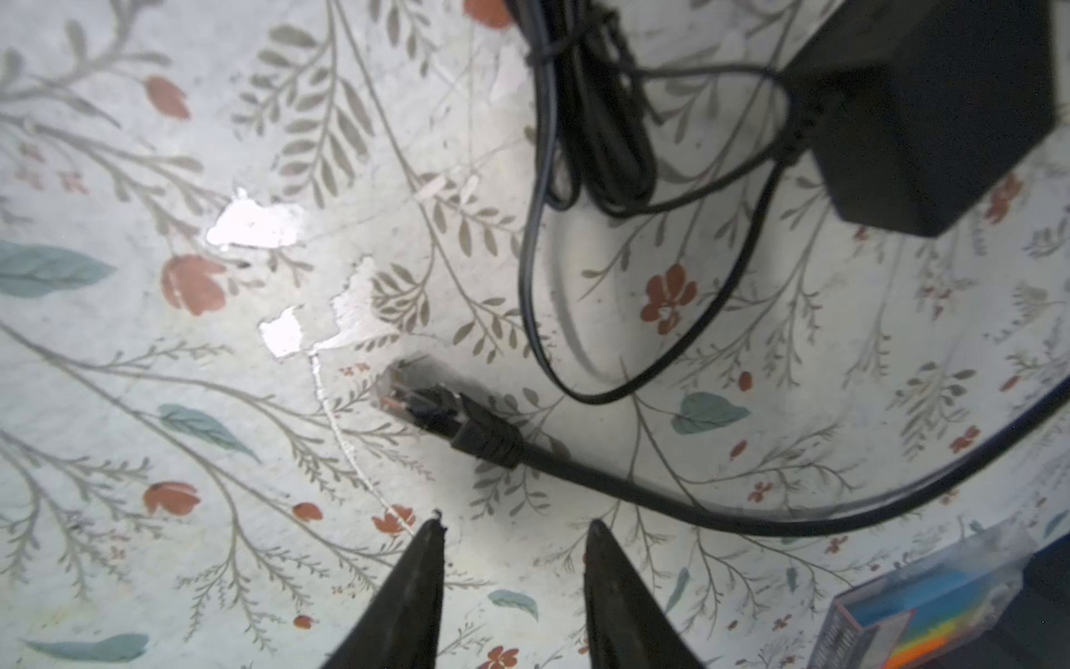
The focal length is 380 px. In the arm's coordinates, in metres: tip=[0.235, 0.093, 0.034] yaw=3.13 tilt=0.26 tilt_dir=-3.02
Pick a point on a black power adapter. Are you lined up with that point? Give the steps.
Black power adapter: at (938, 71)
Where the gripper would land: (489, 461)
Error right in the picture ≈ 0.085 m
Error up in the picture ≈ 0.097 m
Picture right, in the arm's axes = (cos(yaw), sin(yaw)) = (cos(3.13), sin(3.13)) = (-1.000, 0.012)
Picture up, in the arm's axes = (-sin(yaw), cos(yaw)) = (-0.012, -1.000)
Move = error right * picture right + error up * picture up = 0.085 * (-1.000, 0.012) + 0.097 * (-0.012, -1.000) = (-0.086, -0.096) m
Target = tip + move = (0.235, 0.093) + (-0.086, -0.096) = (0.149, -0.003) m
Distance to move = sqrt((-0.086)^2 + (-0.096)^2) = 0.129 m
Lined up (within 0.02 m)? 0.129 >= 0.02, so no
